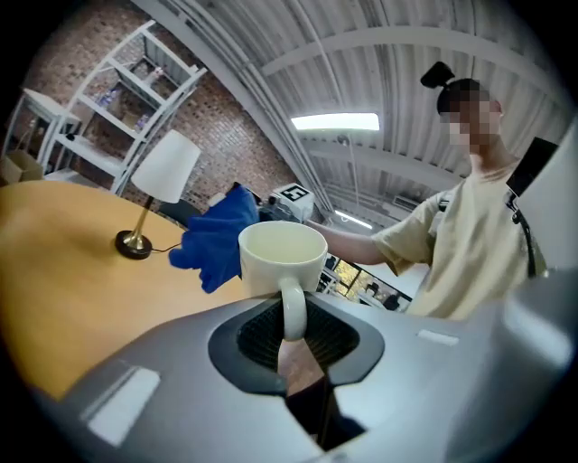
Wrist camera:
**Question:** Depth ordering question: the thin loop handle at pixel column 293, row 307 in front of pixel column 284, row 153 relative to the camera? Write 1 for yes and 0 for no.
**Answer:** 1

**Question:** Tell me whether pixel column 375, row 124 is closer to the camera than pixel column 284, row 127. Write 1 for yes and 0 for no.
**Answer:** 1

**Question:** Give the depth of pixel column 316, row 120 relative to the camera. In m, please. Number only.
**Answer:** 1.40

**Question:** I'd like the distance from the camera to pixel column 209, row 279. In m, please. Number only.
**Answer:** 0.17

